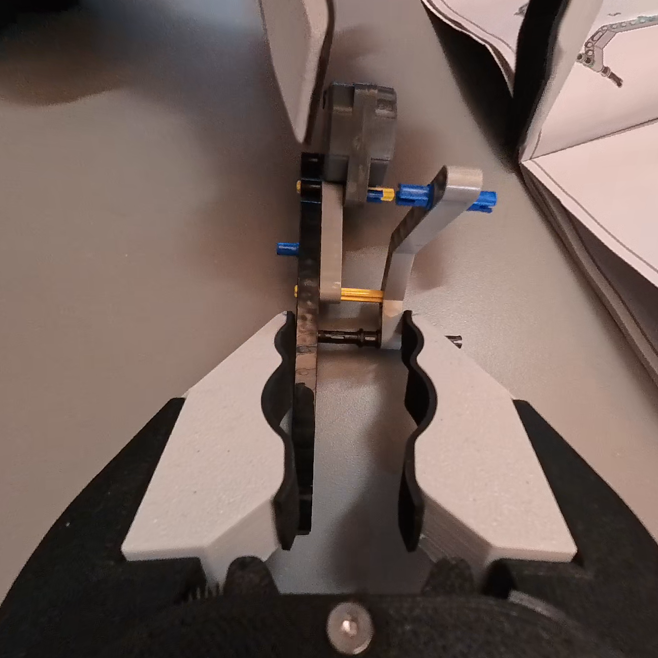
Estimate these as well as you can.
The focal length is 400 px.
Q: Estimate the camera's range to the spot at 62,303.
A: about 170 mm
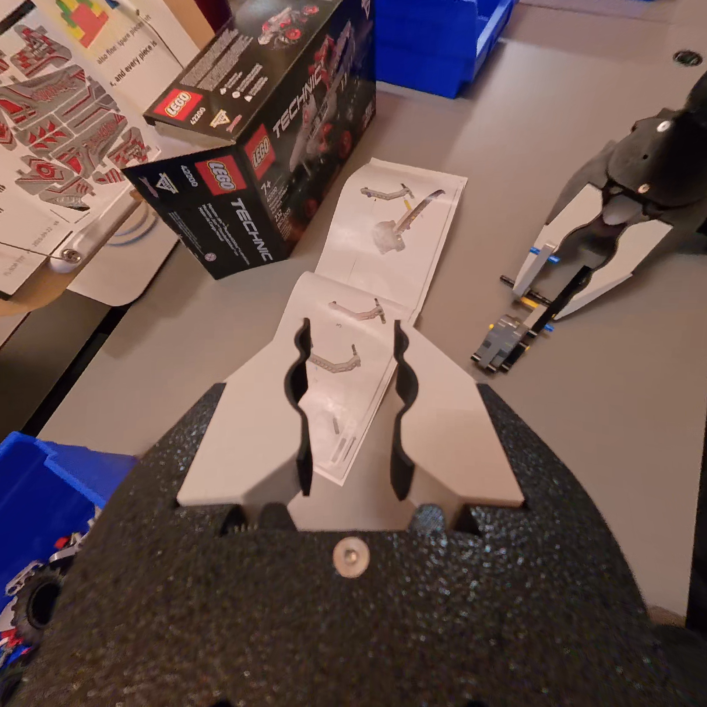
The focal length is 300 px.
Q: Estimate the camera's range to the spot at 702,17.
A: about 435 mm
